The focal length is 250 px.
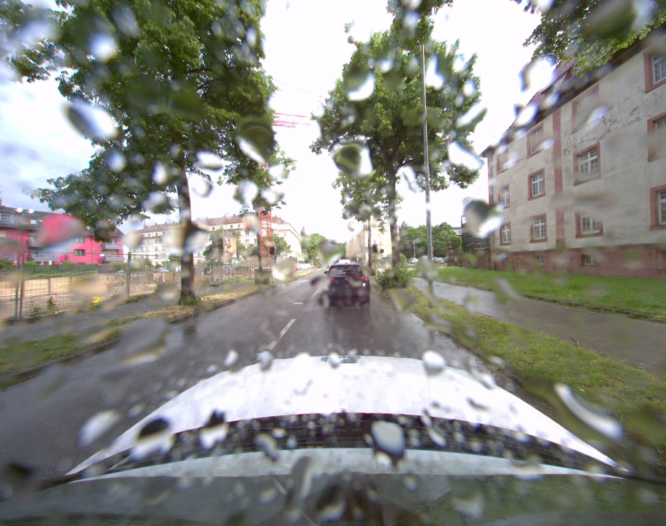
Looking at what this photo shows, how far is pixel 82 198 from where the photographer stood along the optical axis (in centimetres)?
699

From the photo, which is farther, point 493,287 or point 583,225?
point 583,225

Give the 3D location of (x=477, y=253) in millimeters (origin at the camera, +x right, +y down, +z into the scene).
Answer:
(15231, -923, 27258)

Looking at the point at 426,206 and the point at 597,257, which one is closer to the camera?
the point at 426,206

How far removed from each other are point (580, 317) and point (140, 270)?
79169mm

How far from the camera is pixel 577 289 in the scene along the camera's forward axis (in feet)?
28.8

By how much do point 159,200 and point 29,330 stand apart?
4.20m

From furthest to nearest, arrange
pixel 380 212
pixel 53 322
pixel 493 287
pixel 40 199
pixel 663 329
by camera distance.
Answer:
pixel 380 212 → pixel 493 287 → pixel 53 322 → pixel 40 199 → pixel 663 329

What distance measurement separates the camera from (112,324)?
6.35m

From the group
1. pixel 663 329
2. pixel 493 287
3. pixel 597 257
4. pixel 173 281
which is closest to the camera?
pixel 663 329

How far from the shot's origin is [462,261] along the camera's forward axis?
3089 centimetres

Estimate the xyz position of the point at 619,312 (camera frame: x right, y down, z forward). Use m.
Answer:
(6.36, 1.14, 5.63)

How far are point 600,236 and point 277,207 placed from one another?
18.8m

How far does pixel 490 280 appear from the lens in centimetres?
1324

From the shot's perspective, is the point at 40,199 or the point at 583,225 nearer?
the point at 40,199

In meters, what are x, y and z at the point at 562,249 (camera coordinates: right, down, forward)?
(15.25, -0.83, 16.92)

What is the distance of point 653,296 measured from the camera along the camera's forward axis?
22.1ft

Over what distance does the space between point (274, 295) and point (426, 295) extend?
722cm

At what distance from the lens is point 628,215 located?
13069mm

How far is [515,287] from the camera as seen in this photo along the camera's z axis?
377 inches

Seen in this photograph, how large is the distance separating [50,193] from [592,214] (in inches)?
964

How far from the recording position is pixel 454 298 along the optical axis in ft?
29.1

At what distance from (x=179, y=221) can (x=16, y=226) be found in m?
62.1
